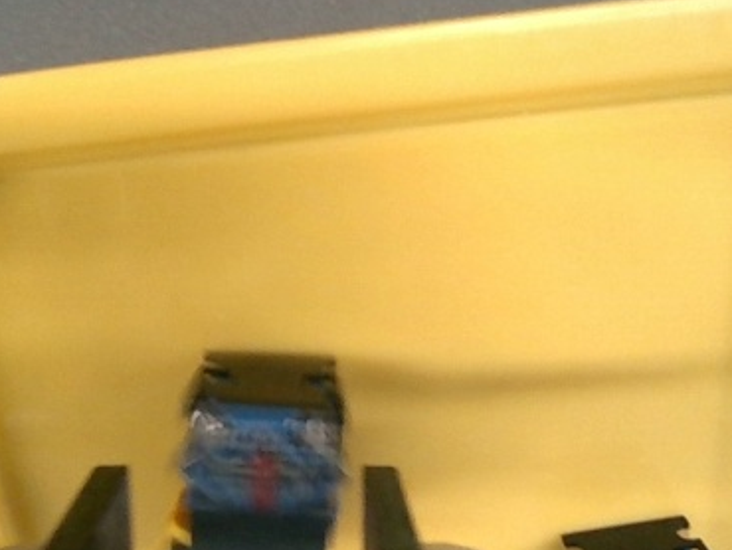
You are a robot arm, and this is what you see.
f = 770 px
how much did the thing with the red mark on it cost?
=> there's no way to tell its price from the photo.
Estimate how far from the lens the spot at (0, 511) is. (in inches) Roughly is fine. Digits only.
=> 8
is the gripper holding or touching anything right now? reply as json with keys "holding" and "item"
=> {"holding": "unclear", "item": "a blurry black and blue item with a red mark is between the jaws, but contact isn't clear"}
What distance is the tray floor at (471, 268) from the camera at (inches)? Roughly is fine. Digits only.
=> 7
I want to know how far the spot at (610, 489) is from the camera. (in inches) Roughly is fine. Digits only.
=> 8
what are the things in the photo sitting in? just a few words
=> a yellow plastic tray or bin
